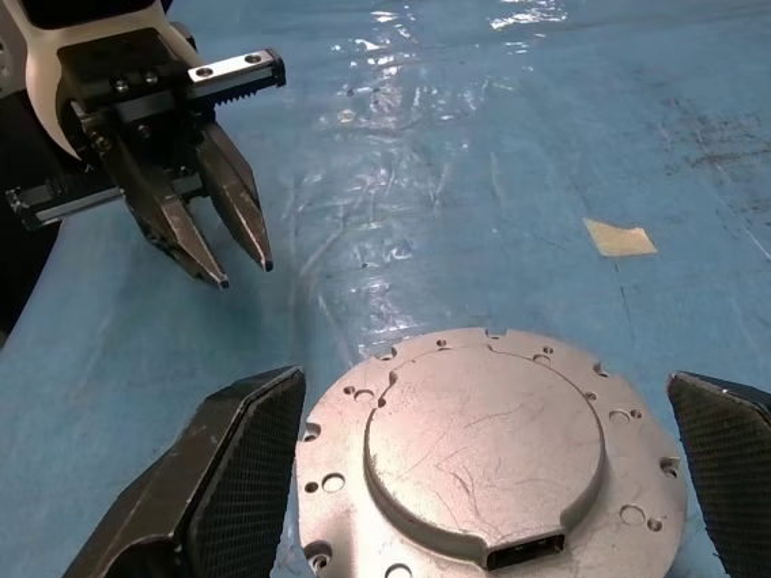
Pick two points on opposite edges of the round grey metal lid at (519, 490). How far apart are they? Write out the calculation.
True span ≈ 8.3 cm
Edges: (299, 490), (686, 490)
Span in the image = 686 − 299 = 387 px
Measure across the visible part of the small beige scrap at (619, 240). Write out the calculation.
True span ≈ 2.6 cm
Edges: (592, 236), (654, 247)
Span in the image = √((654 − 592)² + (247 − 236)²) = 63 px
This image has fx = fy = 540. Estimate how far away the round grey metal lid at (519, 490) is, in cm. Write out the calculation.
Depth = focal length × true span / span in the image = 540 × 8.3 / 387 = 11.6 cm
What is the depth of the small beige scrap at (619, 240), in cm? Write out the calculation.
Depth = focal length × true span / span in the image = 540 × 2.6 / 63 = 22.3 cm
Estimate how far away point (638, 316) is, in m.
0.21
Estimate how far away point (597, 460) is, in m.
0.11
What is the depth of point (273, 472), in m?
0.08
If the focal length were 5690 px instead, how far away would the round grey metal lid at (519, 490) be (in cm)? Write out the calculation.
Depth = focal length × true span / span in the image = 5690 × 8.3 / 387 = 122.0 cm
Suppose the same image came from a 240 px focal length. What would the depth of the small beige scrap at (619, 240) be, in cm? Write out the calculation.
Depth = focal length × true span / span in the image = 240 × 2.6 / 63 = 9.9 cm
